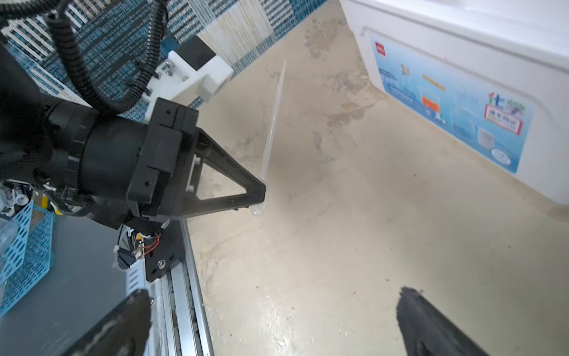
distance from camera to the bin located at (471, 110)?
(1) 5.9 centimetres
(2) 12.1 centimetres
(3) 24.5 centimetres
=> (3) 24.5 centimetres
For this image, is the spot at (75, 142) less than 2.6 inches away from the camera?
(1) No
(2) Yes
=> (1) No
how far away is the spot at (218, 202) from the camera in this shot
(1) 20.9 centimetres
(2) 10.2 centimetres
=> (1) 20.9 centimetres
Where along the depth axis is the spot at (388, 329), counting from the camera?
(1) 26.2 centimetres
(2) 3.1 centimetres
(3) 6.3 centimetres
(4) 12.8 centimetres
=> (1) 26.2 centimetres
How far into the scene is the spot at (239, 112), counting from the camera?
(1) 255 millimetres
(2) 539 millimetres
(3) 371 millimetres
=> (2) 539 millimetres
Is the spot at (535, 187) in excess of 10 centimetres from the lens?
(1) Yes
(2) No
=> (1) Yes
